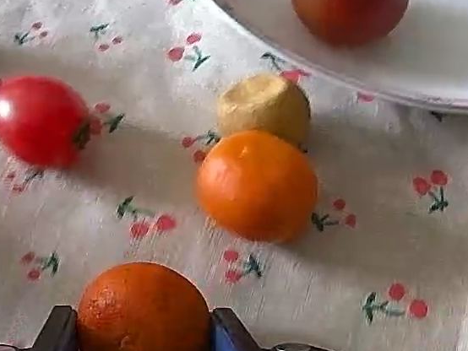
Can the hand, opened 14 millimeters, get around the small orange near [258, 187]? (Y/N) N.
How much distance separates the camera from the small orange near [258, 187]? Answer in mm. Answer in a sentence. In camera coordinates, the small orange near [258, 187] has a depth of 165 millimeters.
